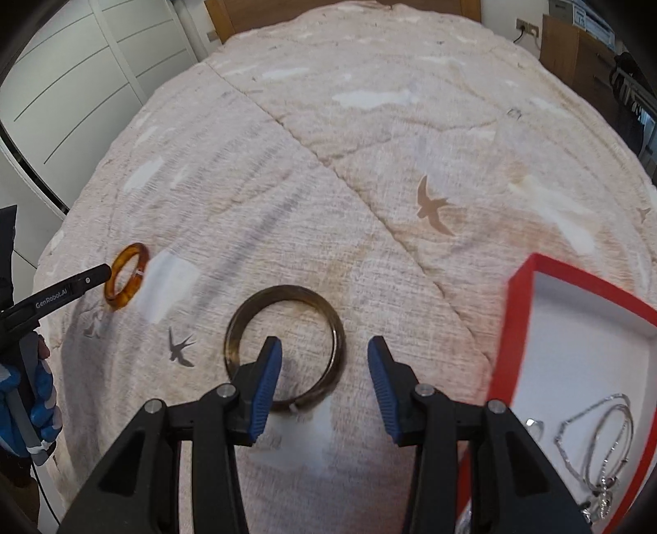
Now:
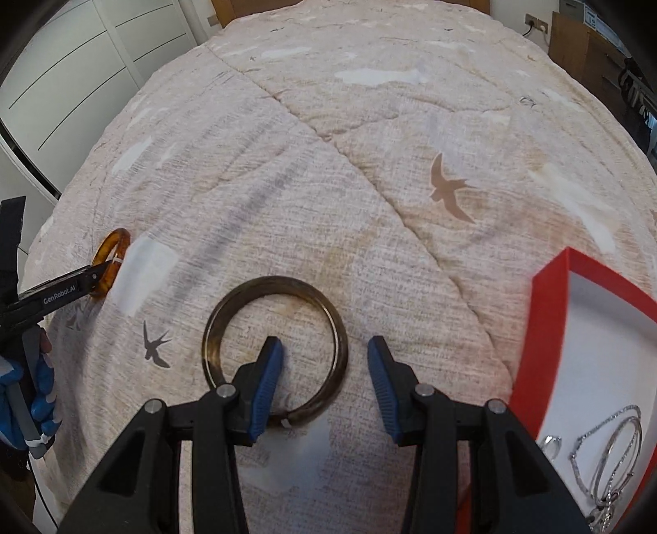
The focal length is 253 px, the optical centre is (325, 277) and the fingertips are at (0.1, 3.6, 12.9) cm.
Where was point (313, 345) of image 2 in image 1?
[316, 341]
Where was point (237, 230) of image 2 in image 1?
[251, 248]
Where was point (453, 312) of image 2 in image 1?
[438, 310]
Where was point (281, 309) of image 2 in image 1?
[289, 312]
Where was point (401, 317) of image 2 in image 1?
[394, 313]
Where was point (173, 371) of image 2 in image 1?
[197, 369]
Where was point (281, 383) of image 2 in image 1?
[290, 375]
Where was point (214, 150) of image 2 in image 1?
[225, 173]
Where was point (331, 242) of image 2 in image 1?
[333, 256]
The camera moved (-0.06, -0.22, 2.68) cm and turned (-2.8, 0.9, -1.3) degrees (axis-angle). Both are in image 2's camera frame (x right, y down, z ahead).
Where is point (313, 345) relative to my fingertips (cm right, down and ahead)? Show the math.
In image 1: (316, 341)
Lens distortion: small
Without the rotation = (316, 341) rotated by (2.8, -0.9, 1.3) degrees = (311, 328)
Parallax in y = 328 - 345 = -17 px
Pixels from centre = 328 - 277 = 51 px
Depth = (focal length * move down - pixels from centre * move ahead) / parallax = (253 * (-0.22) - 51 * 2.68) / (-17) = (-55.66 - 136.68) / (-17) = -192.34 / (-17) = 11.3 cm
Right of the camera = (x - centre x) * depth / focal length = (313 - 325) * 11.3 / 253 = -0.5 cm
Down from the camera = (y - centre y) * depth / focal length = (345 - 277) * 11.3 / 253 = 3.0 cm
From the fingertips = (right, down, depth) - fingertips = (-0.5, 3.0, 11.3) - (0.1, 3.6, 12.9) = (-0.6, -0.6, -1.6) cm
Would closing now pinch that exact spot? yes
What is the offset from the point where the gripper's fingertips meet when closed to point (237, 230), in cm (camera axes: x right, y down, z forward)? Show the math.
In image 1: (251, 248)
Lens distortion: too large to triangulate
Depth ≈ 15.3 cm
Right of the camera ≈ -5.6 cm
Down from the camera ≈ -3.0 cm
From the fingertips = (right, down, depth) - fingertips = (-5.6, -3.0, 15.3) - (0.1, 3.6, 12.9) = (-5.7, -6.6, 2.4) cm
Would closing now pinch that exact spot? no
